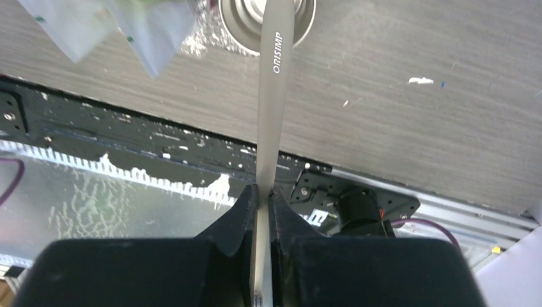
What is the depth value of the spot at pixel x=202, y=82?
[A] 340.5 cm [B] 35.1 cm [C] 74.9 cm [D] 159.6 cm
[B] 35.1 cm

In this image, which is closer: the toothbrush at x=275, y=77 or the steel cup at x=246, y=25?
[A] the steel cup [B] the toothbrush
[B] the toothbrush

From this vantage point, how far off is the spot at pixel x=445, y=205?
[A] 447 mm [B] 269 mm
[A] 447 mm

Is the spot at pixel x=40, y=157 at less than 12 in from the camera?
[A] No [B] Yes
[A] No

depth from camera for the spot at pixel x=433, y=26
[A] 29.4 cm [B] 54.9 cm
[A] 29.4 cm

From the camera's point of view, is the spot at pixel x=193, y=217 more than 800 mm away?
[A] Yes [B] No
[B] No

